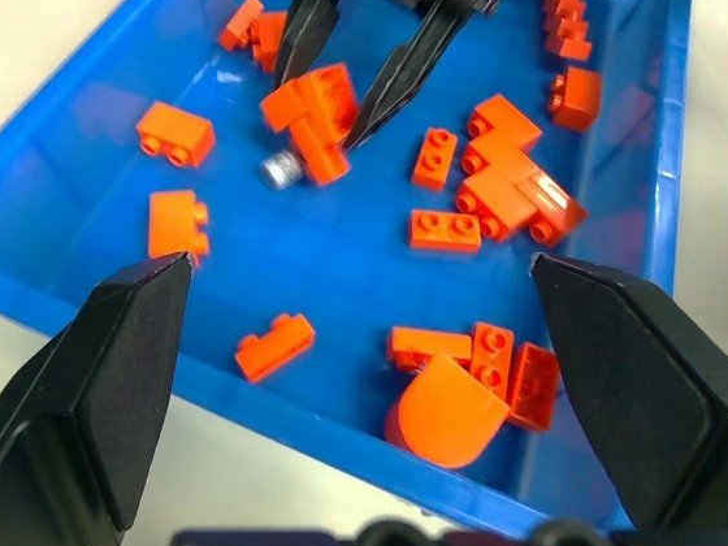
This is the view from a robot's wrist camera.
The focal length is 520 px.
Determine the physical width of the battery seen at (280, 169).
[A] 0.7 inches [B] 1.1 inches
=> [A] 0.7 inches
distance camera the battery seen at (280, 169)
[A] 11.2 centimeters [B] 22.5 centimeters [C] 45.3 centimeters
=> [B] 22.5 centimeters
